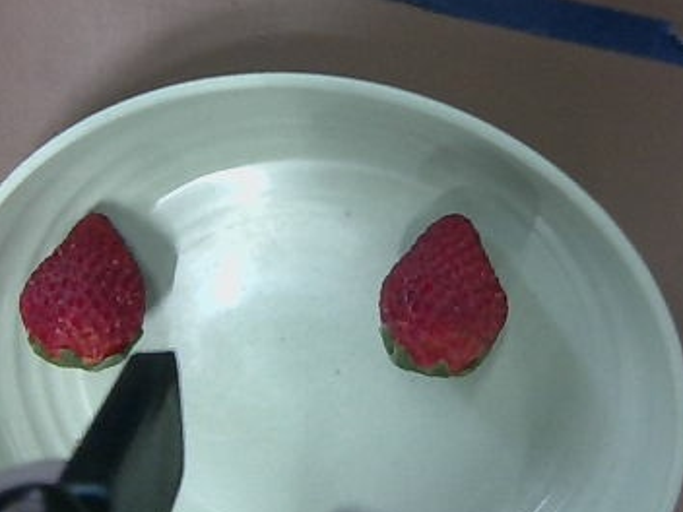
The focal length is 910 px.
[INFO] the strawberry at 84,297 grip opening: 1.3 in.
